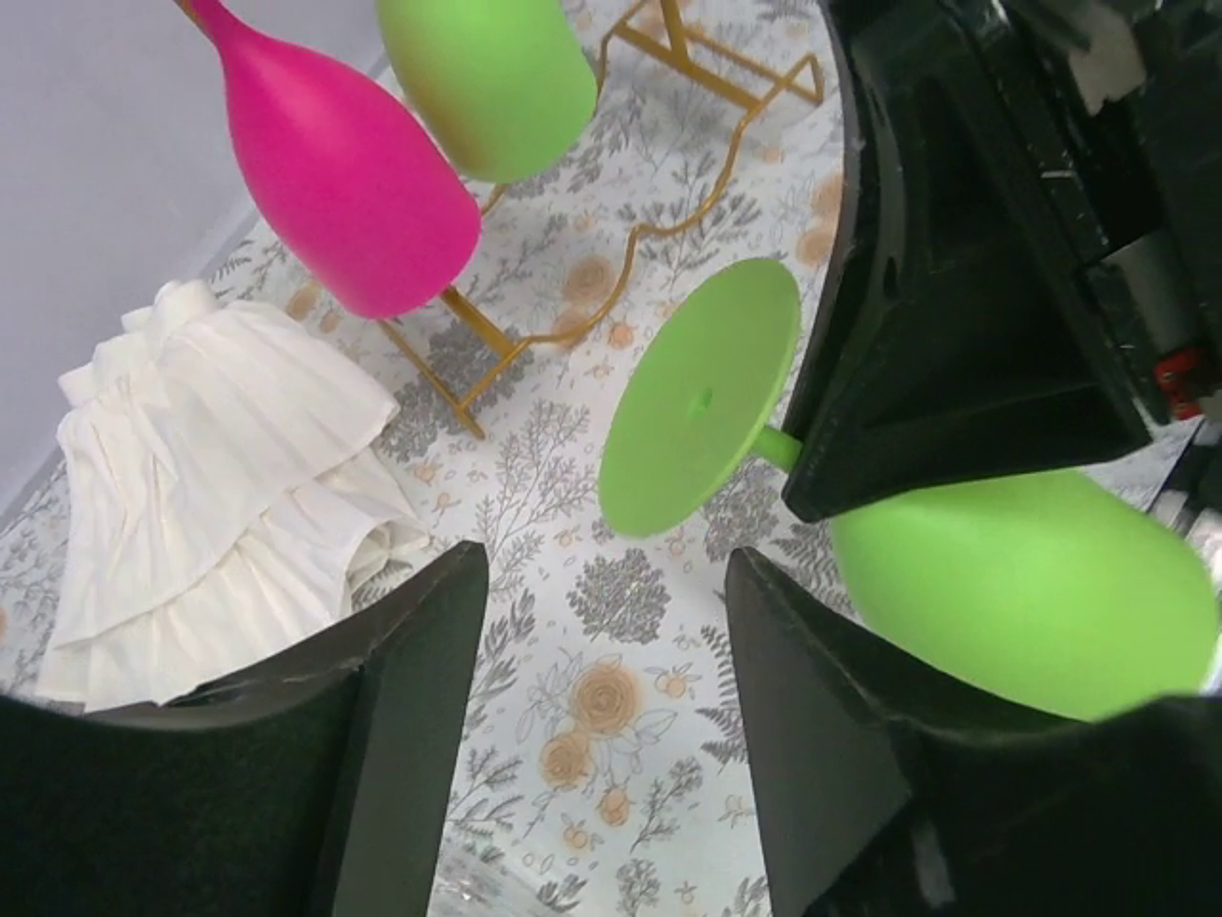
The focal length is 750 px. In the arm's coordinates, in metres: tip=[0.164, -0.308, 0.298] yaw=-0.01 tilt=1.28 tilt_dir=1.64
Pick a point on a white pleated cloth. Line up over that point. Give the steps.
White pleated cloth: at (235, 501)
Where the gripper would land: (744, 698)
Offset right in the picture ≈ -0.325 m
Offset up in the picture ≈ 0.131 m
Picture right, in the arm's axes = (cos(yaw), sin(yaw)) = (cos(-0.01), sin(-0.01)) = (1.000, -0.010)
Picture up, in the arm's axes = (-sin(yaw), cos(yaw)) = (0.010, 1.000)
Move = offset right · picture right + offset up · picture up = -0.325 · (1.000, -0.010) + 0.131 · (0.010, 1.000) = (-0.324, 0.134) m
Goal = tip + move = (0.164, -0.308) + (-0.324, 0.134) = (-0.160, -0.174) m
Length of the move = √((-0.324)² + 0.134²) = 0.351 m
Lined up already (within 0.02 m)? 0.351 ≥ 0.02, so no
